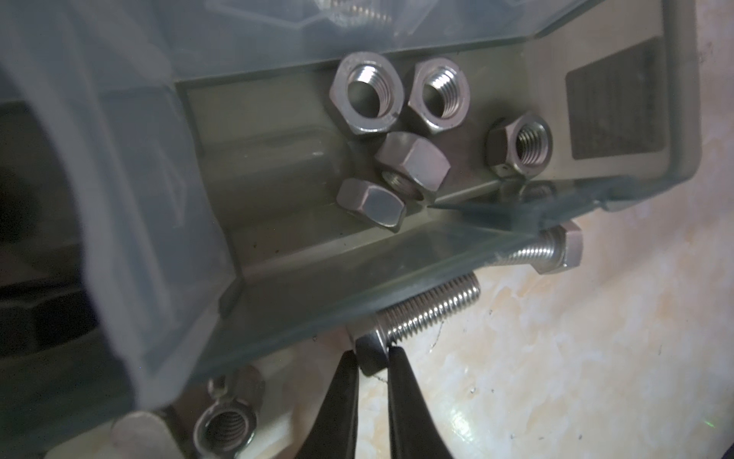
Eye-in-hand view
Prompt: distance from the silver screw at (427, 310) to the table at (557, 377)?
Response: 0.110m

Prompt: Now determine: the silver screw at (427, 310) or the table at (557, 377), which is farther from the camera?
Response: the table

Prompt: How far into the scene is the spot at pixel (521, 401), counting from the camera?
Response: 0.135m

Prompt: Which object has the greater depth, the spot at pixel (559, 335) or the spot at pixel (215, 144)?
Response: the spot at pixel (559, 335)

Prompt: how far away is the spot at pixel (626, 232) from the camera in this shot
Response: 0.152m

